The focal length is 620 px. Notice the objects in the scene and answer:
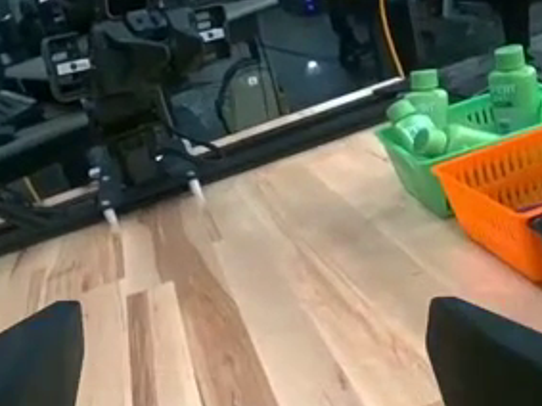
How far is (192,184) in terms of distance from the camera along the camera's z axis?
0.738m

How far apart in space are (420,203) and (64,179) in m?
0.754

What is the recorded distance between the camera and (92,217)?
74.0 cm

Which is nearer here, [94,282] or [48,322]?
[48,322]

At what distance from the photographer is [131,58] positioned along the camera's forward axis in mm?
528

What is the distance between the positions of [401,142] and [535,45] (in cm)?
321.9

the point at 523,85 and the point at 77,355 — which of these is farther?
the point at 523,85

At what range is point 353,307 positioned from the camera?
0.437 meters

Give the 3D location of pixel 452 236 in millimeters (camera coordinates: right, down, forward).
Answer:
(138, 26, 491)

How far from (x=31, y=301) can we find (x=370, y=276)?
12.94 inches

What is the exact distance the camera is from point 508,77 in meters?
0.558

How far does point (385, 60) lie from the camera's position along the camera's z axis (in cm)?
280.7

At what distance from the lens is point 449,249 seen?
0.475 meters

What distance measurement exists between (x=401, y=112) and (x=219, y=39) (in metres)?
0.189

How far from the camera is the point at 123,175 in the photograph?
2.466 ft

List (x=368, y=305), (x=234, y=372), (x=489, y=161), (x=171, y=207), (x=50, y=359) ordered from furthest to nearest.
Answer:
1. (x=171, y=207)
2. (x=489, y=161)
3. (x=368, y=305)
4. (x=234, y=372)
5. (x=50, y=359)

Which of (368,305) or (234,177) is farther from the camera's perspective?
(234,177)

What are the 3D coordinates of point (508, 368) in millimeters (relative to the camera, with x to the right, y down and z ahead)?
(32, 22, 86)

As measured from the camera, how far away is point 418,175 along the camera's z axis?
1.683ft

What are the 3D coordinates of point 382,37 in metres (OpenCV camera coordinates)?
(0.478, -0.726, 2.791)

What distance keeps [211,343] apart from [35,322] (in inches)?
14.14

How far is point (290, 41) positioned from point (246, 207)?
304.9 cm

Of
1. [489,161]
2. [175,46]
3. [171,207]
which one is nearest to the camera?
[489,161]
